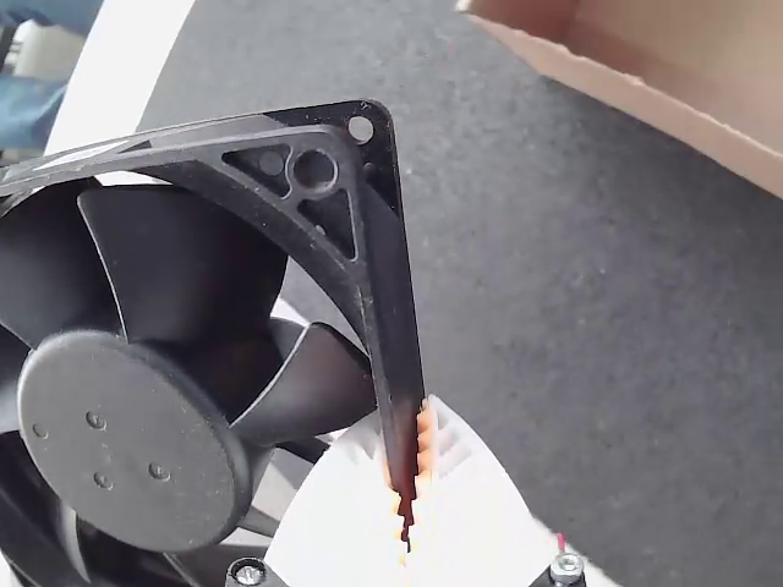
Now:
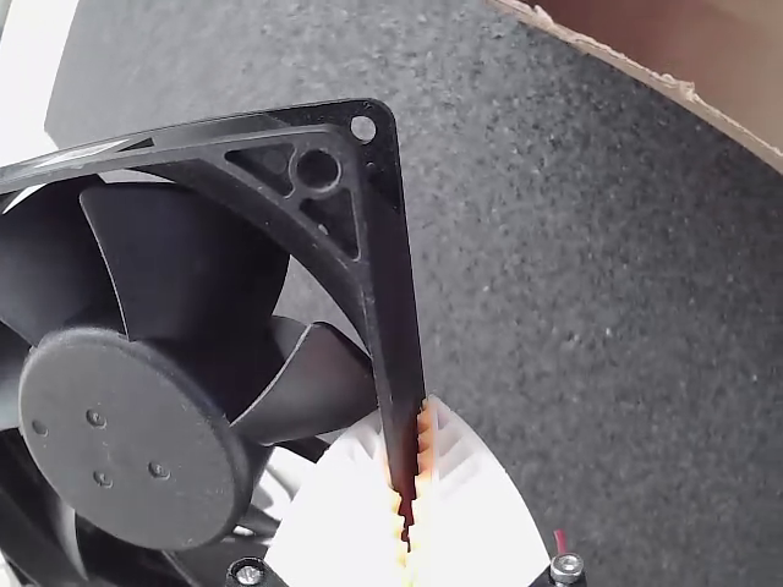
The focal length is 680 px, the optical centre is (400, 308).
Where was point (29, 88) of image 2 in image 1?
[114, 120]
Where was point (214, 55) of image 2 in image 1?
[312, 95]
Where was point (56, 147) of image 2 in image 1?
hidden
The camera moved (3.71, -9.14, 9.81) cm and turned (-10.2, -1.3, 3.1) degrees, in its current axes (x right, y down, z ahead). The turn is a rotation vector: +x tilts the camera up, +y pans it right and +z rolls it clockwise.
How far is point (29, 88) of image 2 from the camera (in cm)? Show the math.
Same point in image 1: (114, 120)
Lens distortion: too large to triangulate
Depth ≈ 49.8 cm
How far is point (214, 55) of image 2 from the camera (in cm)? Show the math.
Same point in image 1: (312, 95)
Lens distortion: too large to triangulate
Depth ≈ 32.8 cm
